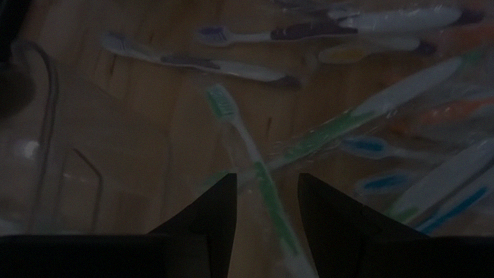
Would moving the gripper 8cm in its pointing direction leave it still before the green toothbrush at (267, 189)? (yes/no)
No
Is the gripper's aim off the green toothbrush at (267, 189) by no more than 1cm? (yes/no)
No
